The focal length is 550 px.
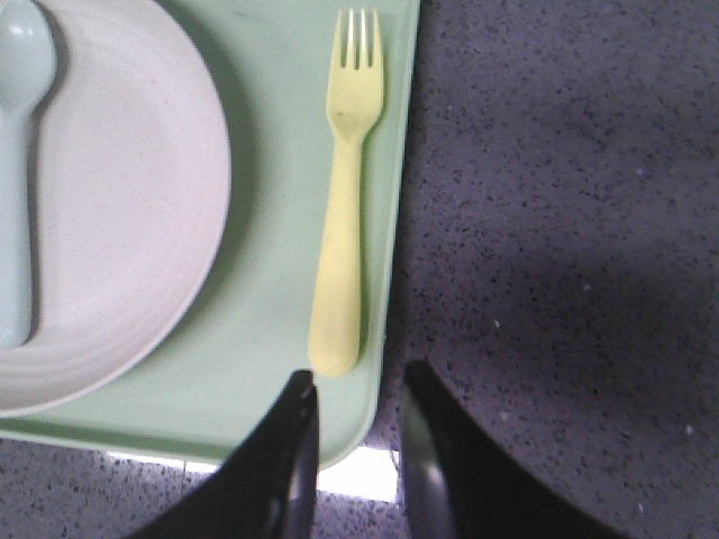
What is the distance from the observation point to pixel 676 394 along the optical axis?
22.6 centimetres

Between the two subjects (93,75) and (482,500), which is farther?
(93,75)

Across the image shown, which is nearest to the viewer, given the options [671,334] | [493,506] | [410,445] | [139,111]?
[493,506]

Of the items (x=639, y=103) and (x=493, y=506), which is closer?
(x=493, y=506)

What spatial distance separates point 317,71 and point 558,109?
109mm

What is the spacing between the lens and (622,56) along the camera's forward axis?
0.798 feet

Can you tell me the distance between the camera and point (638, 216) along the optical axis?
0.771 feet

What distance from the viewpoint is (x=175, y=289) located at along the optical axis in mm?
239

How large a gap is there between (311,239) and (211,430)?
93 mm

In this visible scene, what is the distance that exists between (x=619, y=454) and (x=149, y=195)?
22.8 cm

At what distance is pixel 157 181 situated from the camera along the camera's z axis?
0.829 ft

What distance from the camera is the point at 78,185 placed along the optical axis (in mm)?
254

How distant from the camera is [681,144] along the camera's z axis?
0.776ft

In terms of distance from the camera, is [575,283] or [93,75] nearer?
[575,283]

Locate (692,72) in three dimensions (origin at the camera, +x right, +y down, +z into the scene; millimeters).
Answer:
(144, -79, 239)

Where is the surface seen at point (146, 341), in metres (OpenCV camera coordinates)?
(-0.083, 0.034, 0.220)

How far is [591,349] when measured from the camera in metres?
0.231

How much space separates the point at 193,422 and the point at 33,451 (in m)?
0.077

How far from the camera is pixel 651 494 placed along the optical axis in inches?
8.76

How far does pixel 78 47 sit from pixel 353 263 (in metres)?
0.165

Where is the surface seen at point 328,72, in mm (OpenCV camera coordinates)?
(-13, -84, 252)

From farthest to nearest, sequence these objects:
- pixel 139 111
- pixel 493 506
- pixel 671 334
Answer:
pixel 139 111 → pixel 671 334 → pixel 493 506

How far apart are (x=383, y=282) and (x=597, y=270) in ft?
0.295
